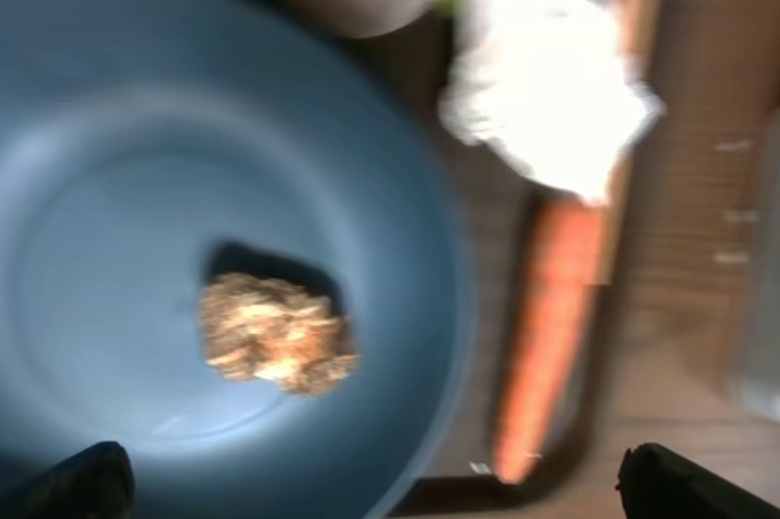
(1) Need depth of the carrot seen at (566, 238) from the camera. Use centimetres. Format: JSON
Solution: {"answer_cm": 22.1}
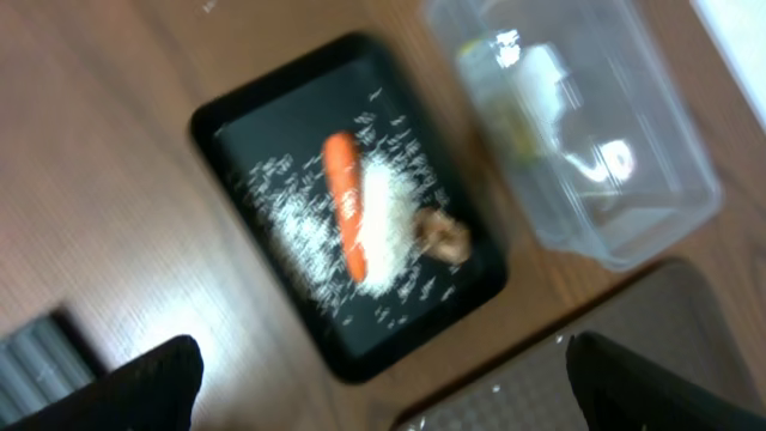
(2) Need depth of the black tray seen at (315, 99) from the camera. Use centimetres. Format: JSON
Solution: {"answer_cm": 37.2}
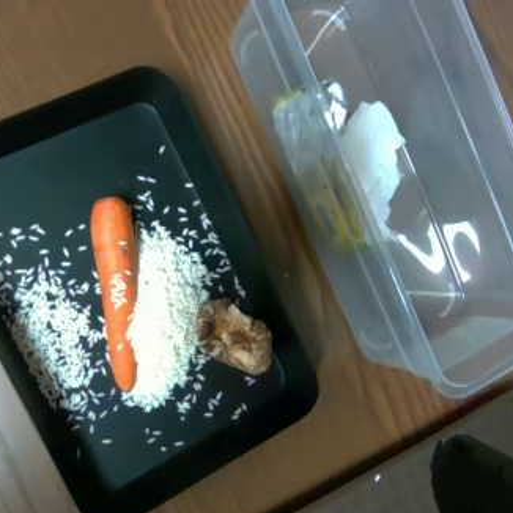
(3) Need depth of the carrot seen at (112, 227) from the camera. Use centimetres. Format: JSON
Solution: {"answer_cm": 35.3}
